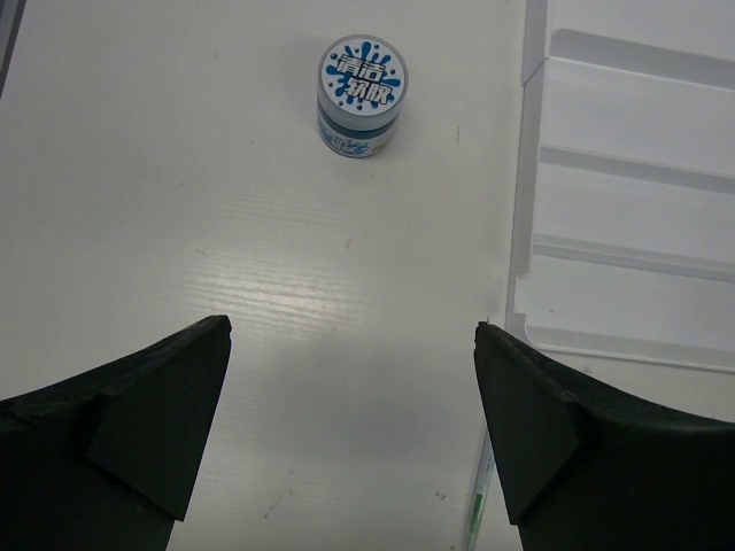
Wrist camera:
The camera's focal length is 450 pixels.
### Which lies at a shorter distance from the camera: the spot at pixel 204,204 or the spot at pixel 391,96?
The spot at pixel 391,96

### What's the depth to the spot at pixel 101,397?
8.1 centimetres

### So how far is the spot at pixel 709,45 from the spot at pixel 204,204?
48.1 centimetres

